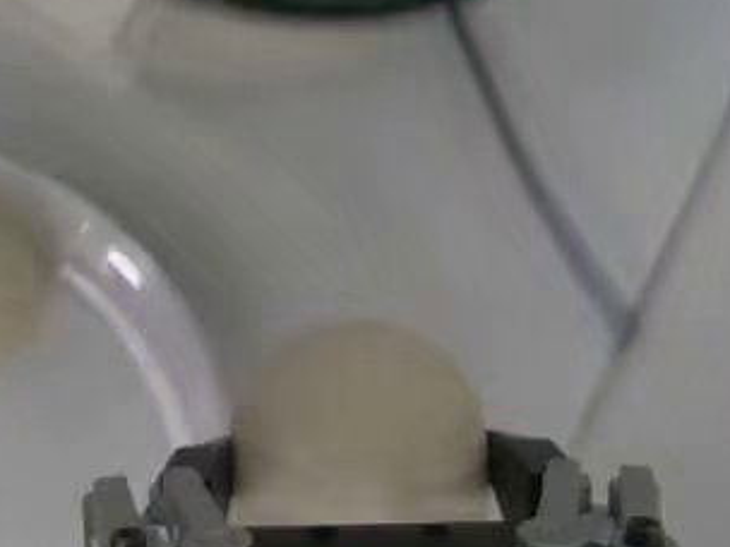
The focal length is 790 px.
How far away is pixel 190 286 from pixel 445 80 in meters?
0.18

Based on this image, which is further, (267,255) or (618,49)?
(618,49)

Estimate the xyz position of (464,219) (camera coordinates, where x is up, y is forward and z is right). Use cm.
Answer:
(3.1, 45.7, 5.7)

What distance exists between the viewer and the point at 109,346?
38.1cm

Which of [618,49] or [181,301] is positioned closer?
[181,301]

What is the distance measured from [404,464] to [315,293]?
20.8 cm

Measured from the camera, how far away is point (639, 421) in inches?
19.33

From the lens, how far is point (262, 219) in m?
0.42

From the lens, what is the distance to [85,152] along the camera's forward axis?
0.39 metres

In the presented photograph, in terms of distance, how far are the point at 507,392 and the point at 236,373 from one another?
0.16 metres

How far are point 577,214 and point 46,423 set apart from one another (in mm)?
320

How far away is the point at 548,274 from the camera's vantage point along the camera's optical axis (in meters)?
0.48

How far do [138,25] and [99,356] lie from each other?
0.21m

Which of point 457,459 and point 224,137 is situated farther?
point 224,137

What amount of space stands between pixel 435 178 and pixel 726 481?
27.9 centimetres

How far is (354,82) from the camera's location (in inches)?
17.08

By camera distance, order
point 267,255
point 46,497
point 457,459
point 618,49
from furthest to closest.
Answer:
point 618,49 > point 267,255 > point 46,497 > point 457,459

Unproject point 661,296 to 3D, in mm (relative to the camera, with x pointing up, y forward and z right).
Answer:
(-14, 497, 184)

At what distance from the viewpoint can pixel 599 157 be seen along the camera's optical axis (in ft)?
1.60

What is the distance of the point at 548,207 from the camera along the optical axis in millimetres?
476

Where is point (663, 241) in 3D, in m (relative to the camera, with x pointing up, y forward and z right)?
(0.020, 0.506, 0.189)

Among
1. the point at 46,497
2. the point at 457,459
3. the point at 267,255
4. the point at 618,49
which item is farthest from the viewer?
the point at 618,49

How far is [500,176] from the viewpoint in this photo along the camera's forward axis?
46.5 cm
